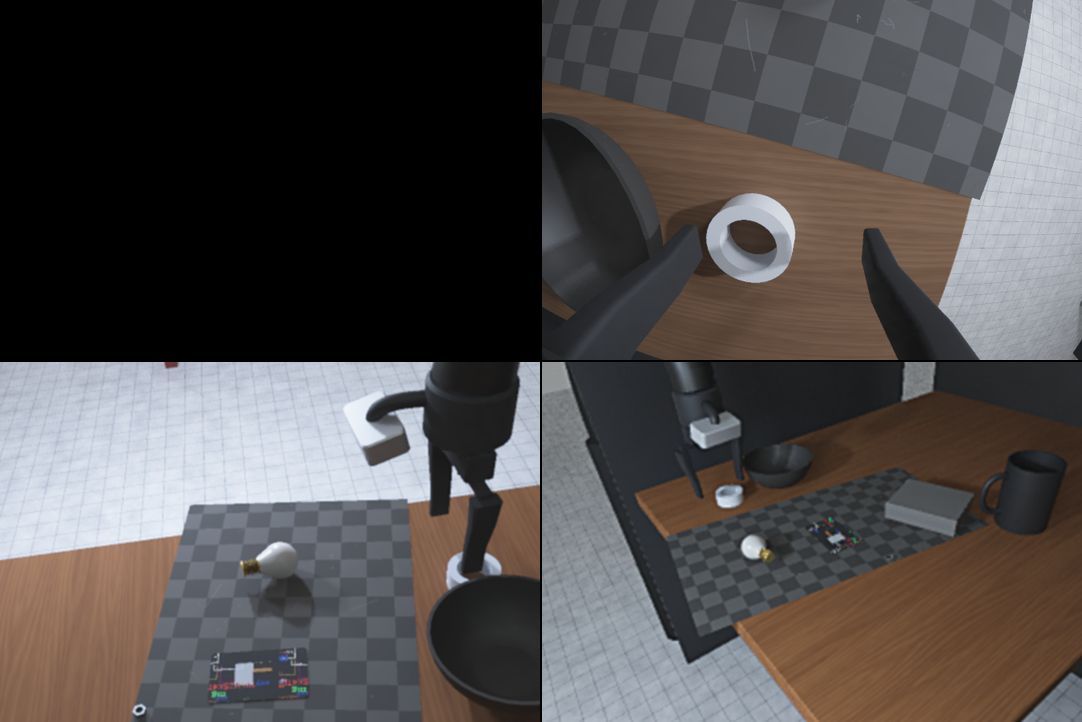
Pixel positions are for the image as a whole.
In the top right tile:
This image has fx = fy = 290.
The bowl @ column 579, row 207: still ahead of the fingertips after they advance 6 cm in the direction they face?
no
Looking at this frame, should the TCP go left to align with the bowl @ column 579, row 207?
yes
